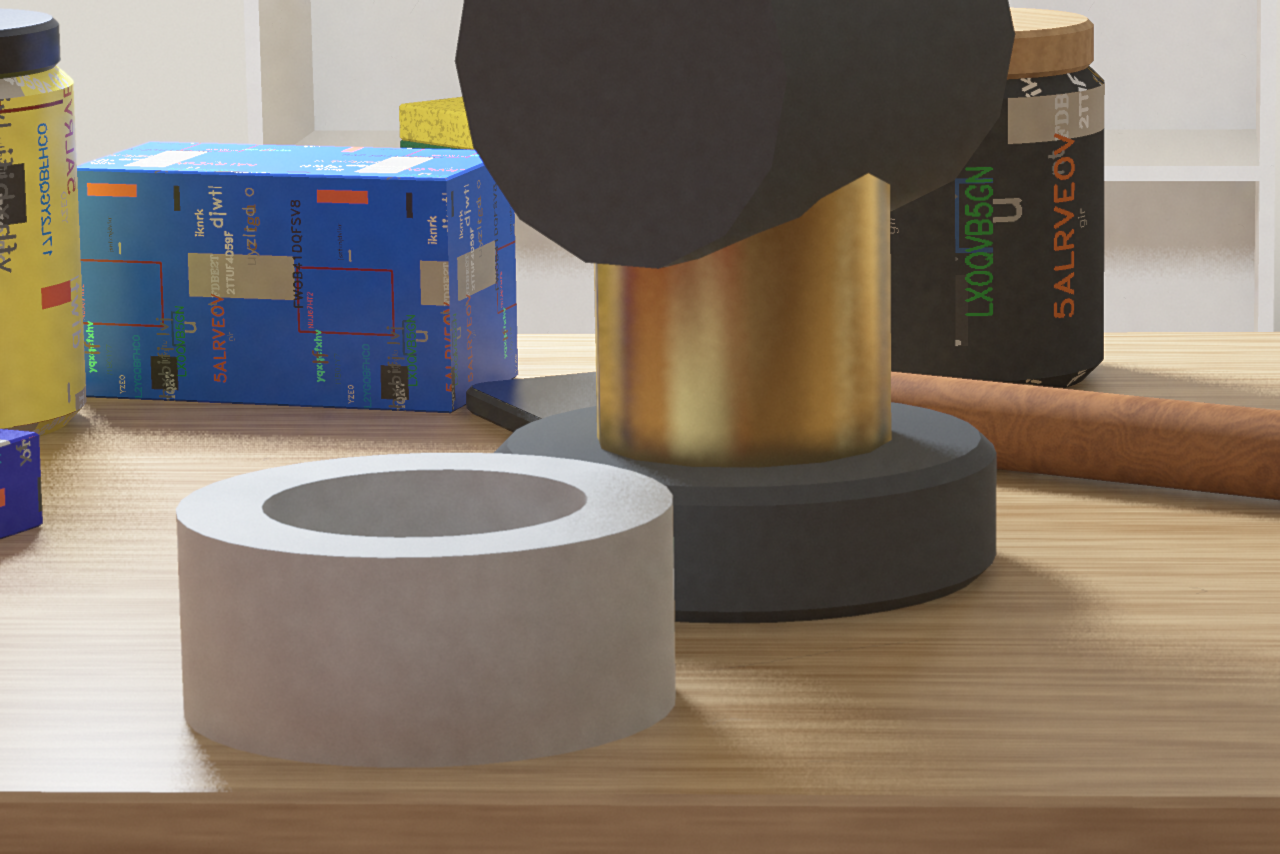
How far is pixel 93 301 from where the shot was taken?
1.456 meters

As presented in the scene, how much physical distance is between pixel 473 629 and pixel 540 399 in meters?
0.391

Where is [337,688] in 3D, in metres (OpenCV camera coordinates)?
(-0.067, 0.058, 1.020)

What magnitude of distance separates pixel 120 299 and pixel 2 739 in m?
0.418

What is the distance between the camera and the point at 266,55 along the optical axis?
3.235 metres

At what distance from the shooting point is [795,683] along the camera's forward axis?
1.089 metres

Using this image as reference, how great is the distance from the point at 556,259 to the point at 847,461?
7.379 ft

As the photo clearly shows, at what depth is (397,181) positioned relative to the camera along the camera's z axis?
1.417 m

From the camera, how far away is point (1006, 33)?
119.4 cm

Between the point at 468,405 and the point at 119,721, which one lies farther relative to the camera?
the point at 468,405

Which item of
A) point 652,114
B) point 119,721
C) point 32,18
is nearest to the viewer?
point 119,721

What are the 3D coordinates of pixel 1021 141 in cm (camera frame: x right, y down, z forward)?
(11.8, -8.8, 141.9)

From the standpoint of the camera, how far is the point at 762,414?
116.2 cm

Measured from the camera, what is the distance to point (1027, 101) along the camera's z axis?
1.417m

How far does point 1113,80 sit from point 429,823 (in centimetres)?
239.6

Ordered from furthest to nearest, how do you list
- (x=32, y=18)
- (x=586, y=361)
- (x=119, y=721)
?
(x=586, y=361) → (x=32, y=18) → (x=119, y=721)

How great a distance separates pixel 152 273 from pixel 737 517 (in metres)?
0.363

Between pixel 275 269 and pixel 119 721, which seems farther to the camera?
pixel 275 269

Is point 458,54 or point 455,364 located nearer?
point 458,54

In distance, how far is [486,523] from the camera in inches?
43.51

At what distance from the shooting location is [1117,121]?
3344 mm

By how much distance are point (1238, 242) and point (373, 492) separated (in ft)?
7.571

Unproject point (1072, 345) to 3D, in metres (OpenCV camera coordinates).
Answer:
(0.136, -0.026, 1.442)
